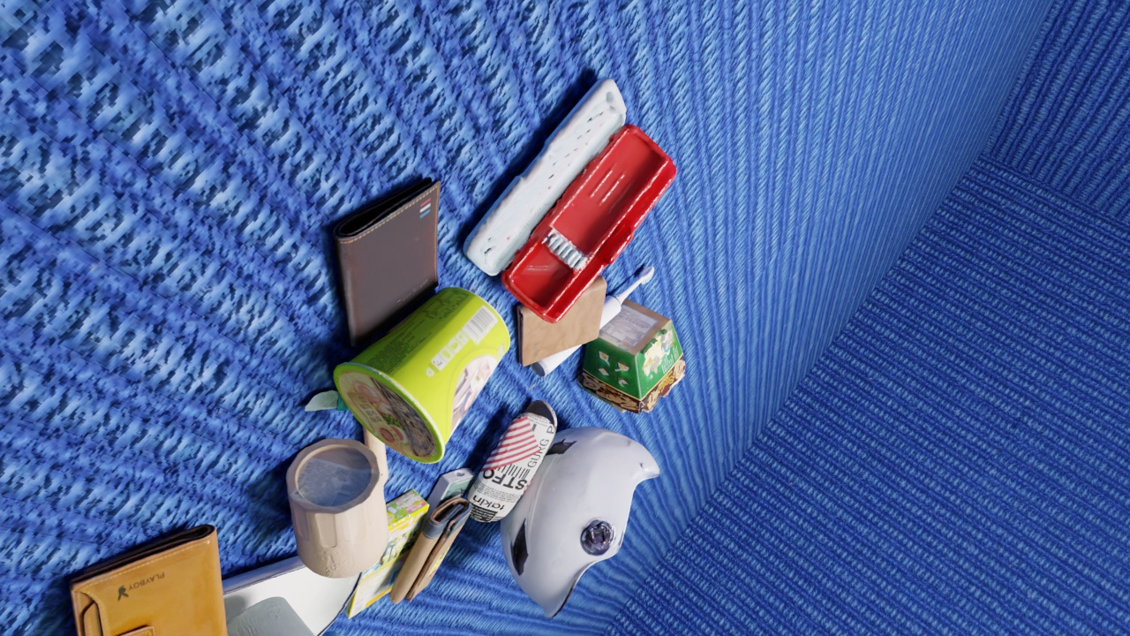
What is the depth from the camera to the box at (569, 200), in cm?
75.1
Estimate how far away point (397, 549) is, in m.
0.891
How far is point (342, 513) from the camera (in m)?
0.690
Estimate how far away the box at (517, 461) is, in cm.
101.2
